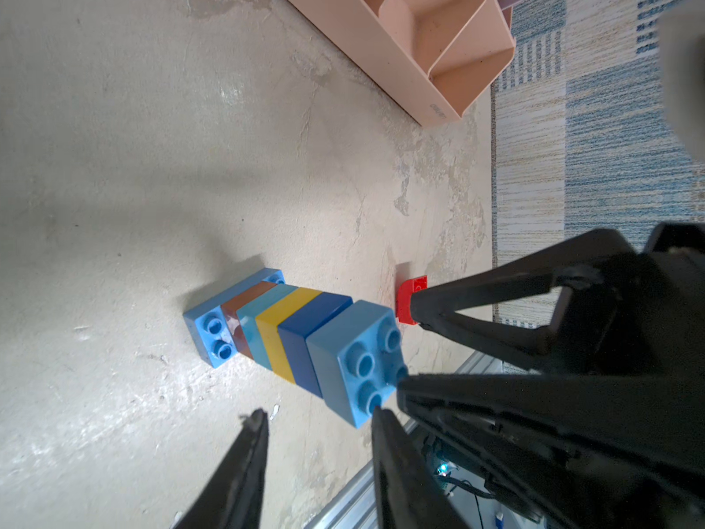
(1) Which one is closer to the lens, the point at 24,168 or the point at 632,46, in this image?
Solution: Closer: the point at 24,168
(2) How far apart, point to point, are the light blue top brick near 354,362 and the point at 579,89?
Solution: Just about 656 mm.
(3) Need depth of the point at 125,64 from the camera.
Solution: About 138 mm.
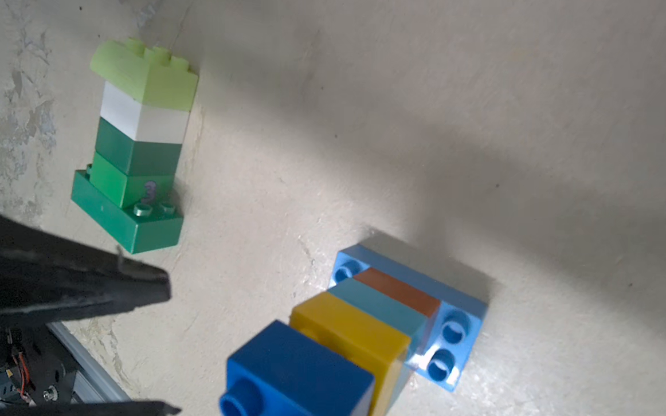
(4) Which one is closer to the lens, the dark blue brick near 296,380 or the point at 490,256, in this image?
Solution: Closer: the dark blue brick near 296,380
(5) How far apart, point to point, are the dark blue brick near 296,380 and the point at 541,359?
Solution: Just about 113 mm.
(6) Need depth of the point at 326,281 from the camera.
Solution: About 192 mm.
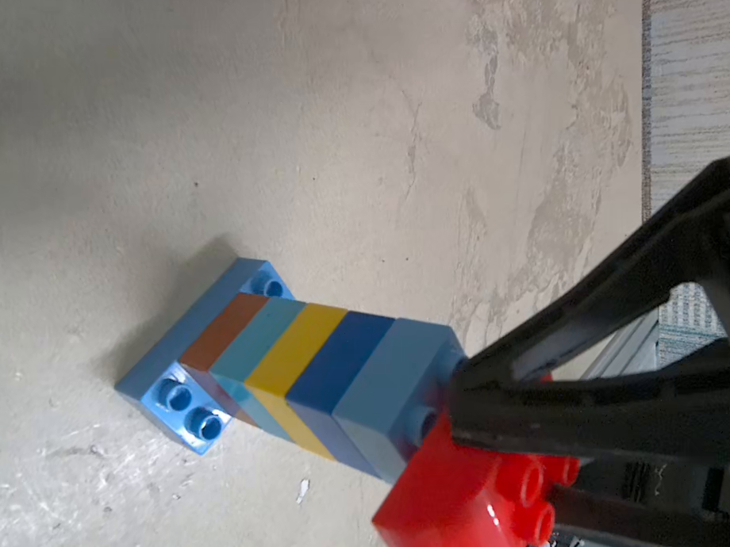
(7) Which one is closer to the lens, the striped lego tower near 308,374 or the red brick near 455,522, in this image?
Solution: Closer: the red brick
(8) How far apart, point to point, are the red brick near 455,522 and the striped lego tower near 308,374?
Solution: Just about 64 mm.
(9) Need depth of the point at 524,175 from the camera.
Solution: About 381 mm.
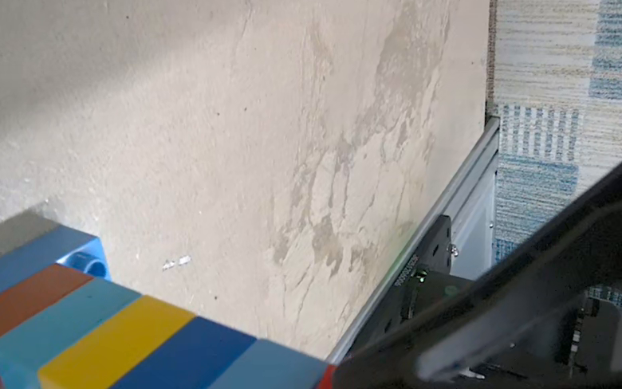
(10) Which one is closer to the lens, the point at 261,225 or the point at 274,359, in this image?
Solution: Closer: the point at 274,359
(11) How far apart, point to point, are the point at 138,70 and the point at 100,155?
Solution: Just about 31 mm.
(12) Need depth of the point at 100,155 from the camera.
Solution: About 184 mm.
